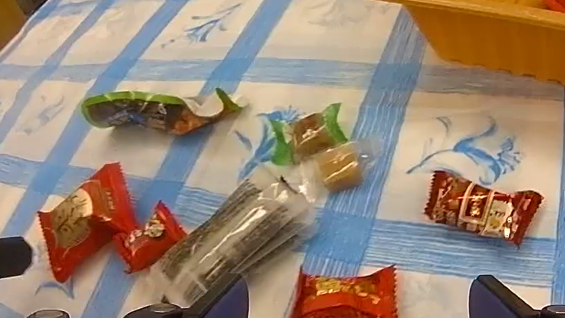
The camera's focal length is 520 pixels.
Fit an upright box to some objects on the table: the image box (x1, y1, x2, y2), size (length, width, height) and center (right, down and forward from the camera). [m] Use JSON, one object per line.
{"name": "dark red candy bar", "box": [425, 171, 543, 246], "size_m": [0.052, 0.029, 0.017], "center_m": [0.092, 0.023, 0.227]}
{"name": "clear plastic snack packet", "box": [149, 167, 314, 308], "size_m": [0.084, 0.041, 0.023], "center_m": [-0.025, 0.046, 0.255]}

